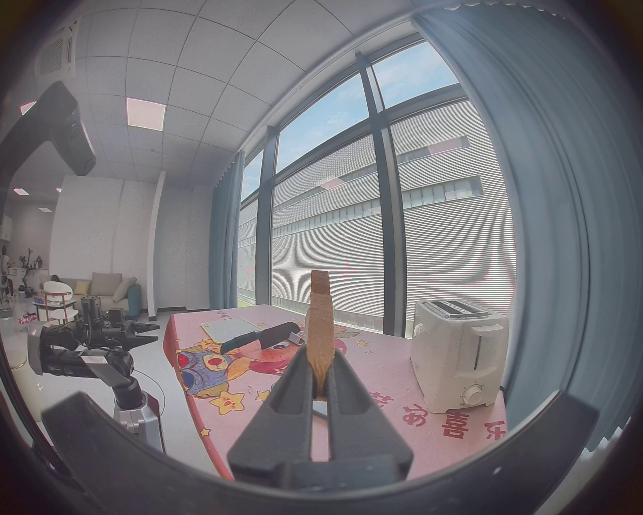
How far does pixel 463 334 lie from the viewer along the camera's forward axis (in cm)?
19.7

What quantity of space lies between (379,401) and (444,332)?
0.171 meters

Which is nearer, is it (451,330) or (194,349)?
(451,330)

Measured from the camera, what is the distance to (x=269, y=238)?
1.949m

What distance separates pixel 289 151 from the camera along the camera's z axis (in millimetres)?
1822

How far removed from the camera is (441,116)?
716mm

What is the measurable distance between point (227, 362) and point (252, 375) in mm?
89

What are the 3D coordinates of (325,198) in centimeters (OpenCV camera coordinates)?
(3.4, -46.6, 135.2)

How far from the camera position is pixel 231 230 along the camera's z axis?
2.262 m

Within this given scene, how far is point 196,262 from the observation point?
3.235 metres

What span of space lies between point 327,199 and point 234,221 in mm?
1607

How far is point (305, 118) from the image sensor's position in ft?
5.400

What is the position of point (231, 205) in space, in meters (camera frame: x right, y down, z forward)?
(-1.306, -0.754, 2.303)

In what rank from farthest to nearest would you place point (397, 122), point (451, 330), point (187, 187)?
point (187, 187) → point (397, 122) → point (451, 330)

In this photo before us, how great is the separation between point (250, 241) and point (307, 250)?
3.651 feet

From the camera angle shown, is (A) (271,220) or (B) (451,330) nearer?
(B) (451,330)

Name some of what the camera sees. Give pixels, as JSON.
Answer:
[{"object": "bread", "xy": [320, 322]}]

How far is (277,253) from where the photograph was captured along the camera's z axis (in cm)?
183.4
